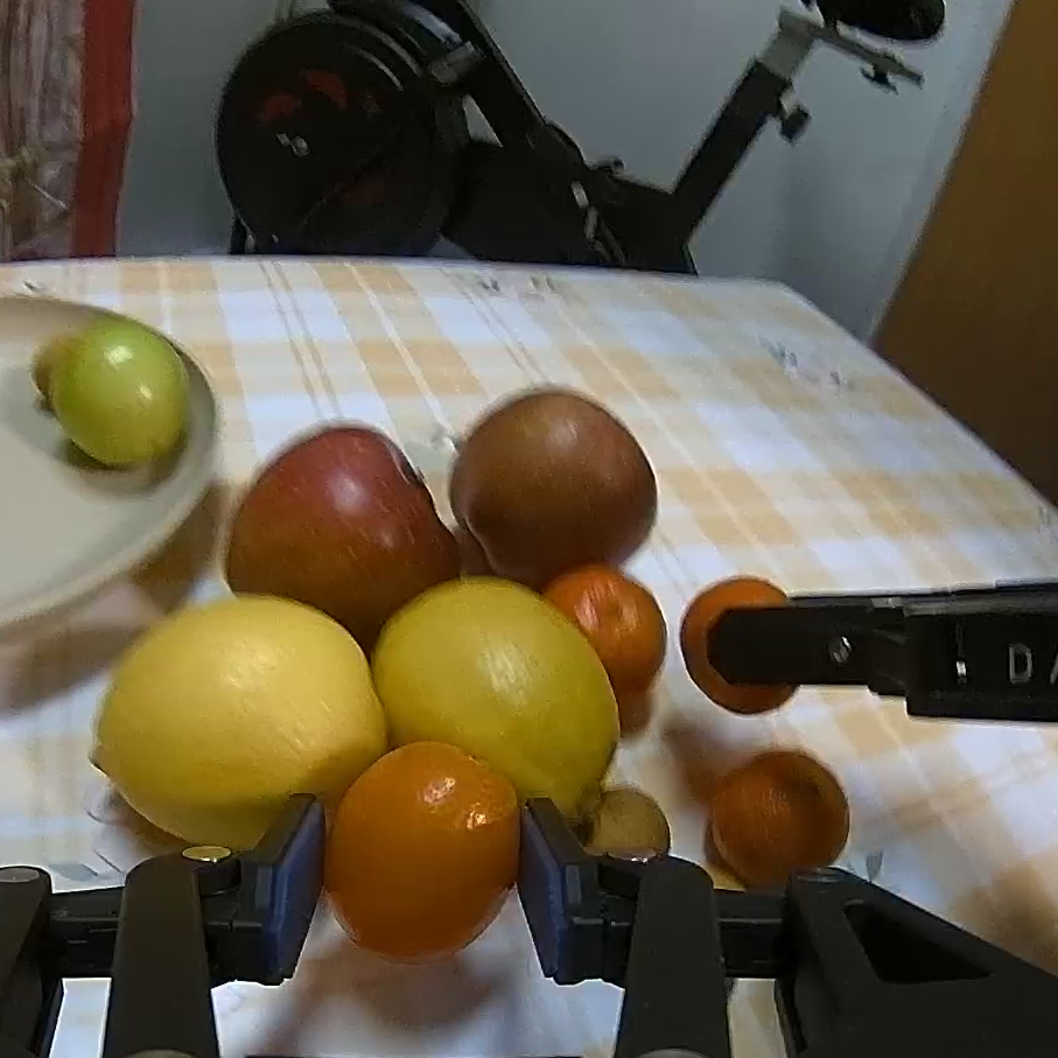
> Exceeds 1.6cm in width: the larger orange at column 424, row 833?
Yes.
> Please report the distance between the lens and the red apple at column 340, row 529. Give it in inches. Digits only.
8
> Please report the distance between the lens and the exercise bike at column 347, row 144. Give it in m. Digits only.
1.24
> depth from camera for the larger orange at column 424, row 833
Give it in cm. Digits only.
14
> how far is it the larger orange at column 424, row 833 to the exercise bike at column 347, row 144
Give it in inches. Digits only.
53
